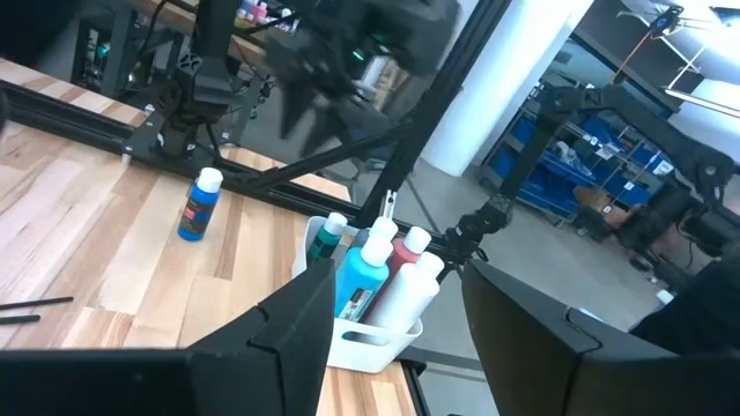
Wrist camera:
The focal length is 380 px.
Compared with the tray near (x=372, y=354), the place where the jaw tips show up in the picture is higher.
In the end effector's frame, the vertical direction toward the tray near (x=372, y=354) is down.
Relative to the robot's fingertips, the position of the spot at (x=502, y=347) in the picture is lower.
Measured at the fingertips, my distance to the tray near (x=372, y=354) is 0.357 meters.
